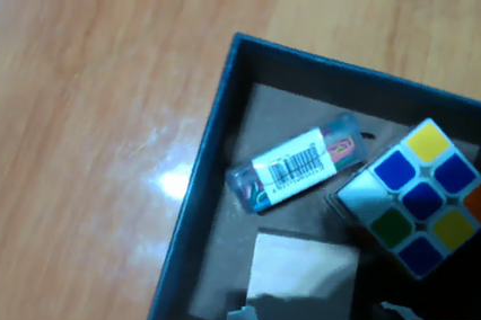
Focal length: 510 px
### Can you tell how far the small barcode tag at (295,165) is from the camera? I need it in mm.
~255 mm

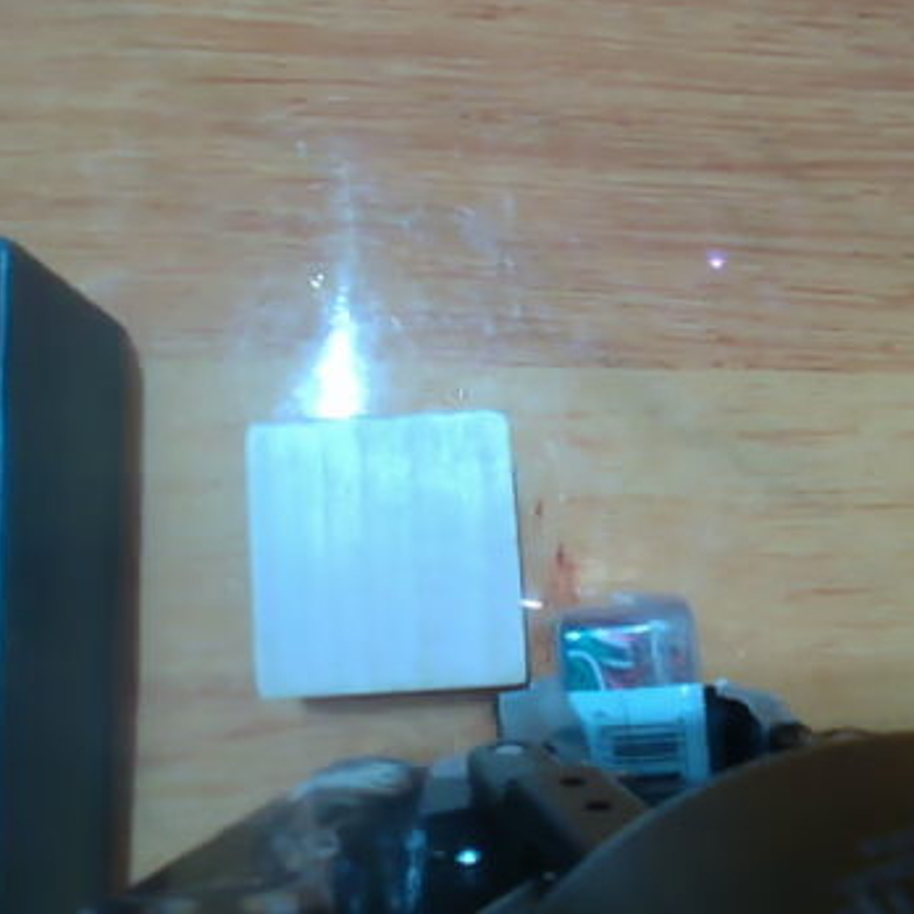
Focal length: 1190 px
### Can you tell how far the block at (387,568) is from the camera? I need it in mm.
~212 mm

